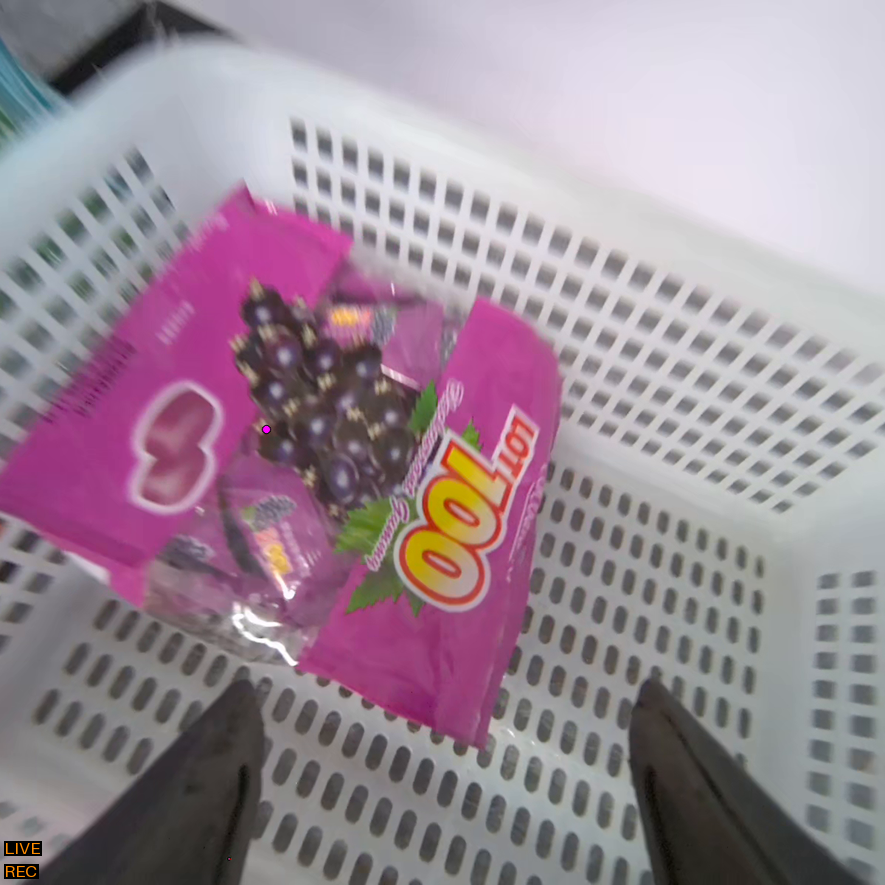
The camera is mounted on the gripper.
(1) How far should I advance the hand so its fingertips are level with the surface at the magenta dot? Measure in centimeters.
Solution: 8.0 centimeters
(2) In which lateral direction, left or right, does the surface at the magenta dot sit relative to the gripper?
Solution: Left
